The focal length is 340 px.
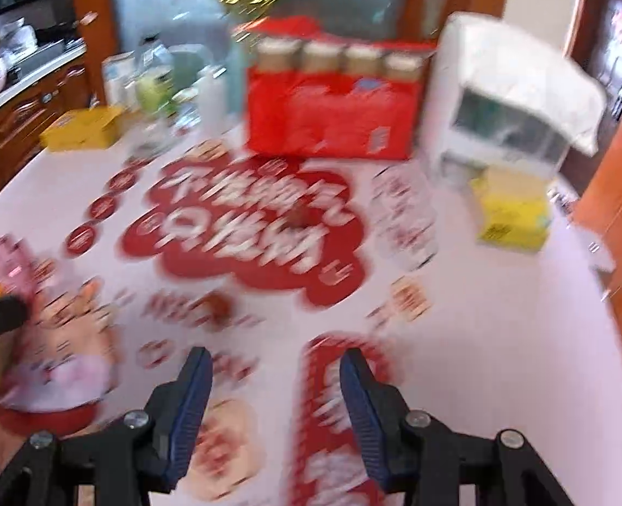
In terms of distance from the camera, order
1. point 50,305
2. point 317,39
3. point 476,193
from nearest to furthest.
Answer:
1. point 50,305
2. point 317,39
3. point 476,193

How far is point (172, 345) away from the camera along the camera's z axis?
30.8 cm

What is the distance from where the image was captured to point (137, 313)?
0.327m

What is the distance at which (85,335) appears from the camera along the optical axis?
29.6 cm

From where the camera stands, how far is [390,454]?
6.8 centimetres

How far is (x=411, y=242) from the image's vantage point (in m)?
0.448

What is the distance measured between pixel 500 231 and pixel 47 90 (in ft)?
6.146

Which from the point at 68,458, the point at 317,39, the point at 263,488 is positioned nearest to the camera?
the point at 68,458

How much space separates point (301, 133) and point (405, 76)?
19.8 centimetres

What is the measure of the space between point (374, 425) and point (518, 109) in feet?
1.781

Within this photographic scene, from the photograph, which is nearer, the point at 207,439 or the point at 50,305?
the point at 207,439

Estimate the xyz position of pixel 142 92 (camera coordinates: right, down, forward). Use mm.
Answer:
(-320, -321, 537)

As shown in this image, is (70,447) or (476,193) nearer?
(70,447)

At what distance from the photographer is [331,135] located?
52.4cm

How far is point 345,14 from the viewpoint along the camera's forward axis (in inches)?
20.67

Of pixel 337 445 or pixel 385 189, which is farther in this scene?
pixel 385 189

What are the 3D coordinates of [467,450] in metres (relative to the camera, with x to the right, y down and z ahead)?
(0.042, 0.049, 0.068)

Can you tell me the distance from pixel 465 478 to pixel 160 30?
2.675 ft

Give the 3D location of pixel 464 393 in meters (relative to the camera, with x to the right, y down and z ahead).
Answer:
(0.168, 0.146, 0.307)

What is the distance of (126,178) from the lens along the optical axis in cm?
48.3

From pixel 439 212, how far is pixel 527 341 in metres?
0.241

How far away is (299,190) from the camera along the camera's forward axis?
495 mm

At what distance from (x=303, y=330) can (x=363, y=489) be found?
0.173m
